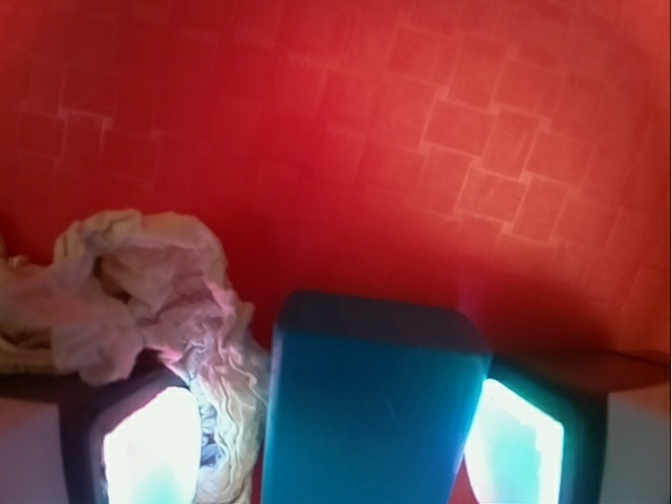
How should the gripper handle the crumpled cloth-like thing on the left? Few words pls Pinch a fold and lift slowly
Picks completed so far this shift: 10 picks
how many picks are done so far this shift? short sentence 10 picks have been completed so far this shift.
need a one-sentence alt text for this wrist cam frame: A blue block and a crumpled pale piece of material sit on a red woven-pattern surface between brightly lit gripper fingers.
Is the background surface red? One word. Yes
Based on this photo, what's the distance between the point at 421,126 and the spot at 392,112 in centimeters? 0.6 cm
